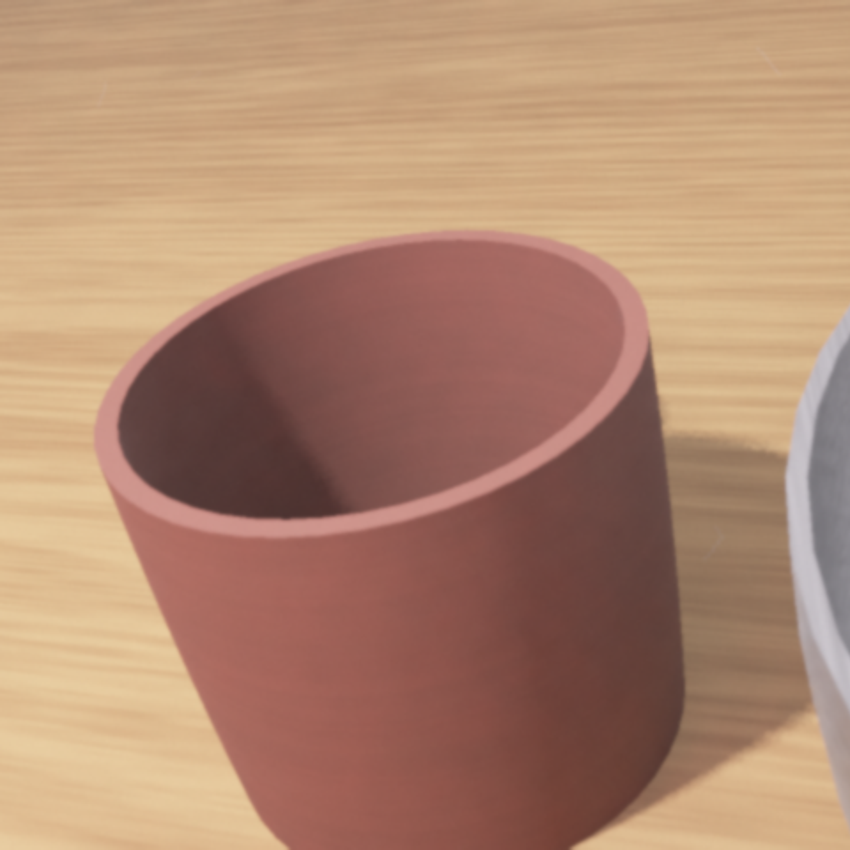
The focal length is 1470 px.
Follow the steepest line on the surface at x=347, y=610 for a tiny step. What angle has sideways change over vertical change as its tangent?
About 1 deg
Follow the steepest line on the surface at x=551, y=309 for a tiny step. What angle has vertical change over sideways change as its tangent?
About 89 deg
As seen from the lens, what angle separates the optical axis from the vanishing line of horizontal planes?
About 32 deg
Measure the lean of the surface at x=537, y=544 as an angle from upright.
About 1 deg
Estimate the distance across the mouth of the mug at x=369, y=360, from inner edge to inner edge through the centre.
About 85 mm
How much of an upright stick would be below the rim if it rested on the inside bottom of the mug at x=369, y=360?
About 72 mm
